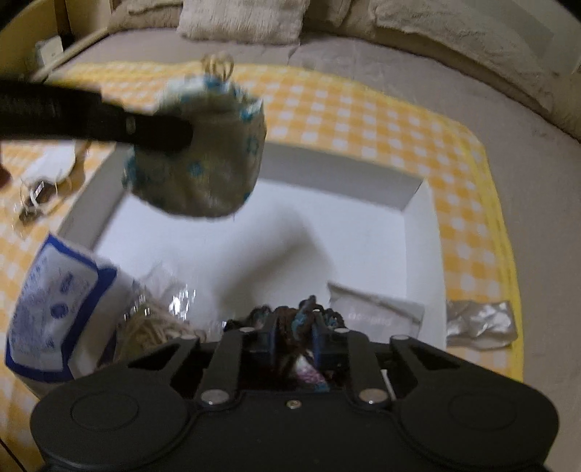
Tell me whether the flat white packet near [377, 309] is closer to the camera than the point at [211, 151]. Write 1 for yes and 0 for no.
0

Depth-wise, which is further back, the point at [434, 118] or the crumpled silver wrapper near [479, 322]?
The point at [434, 118]

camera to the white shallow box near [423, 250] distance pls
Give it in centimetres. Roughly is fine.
22 centimetres

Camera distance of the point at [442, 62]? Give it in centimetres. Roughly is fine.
56 centimetres

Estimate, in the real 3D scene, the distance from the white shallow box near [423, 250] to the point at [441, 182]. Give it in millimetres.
152 millimetres

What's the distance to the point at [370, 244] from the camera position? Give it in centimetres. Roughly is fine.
25 centimetres

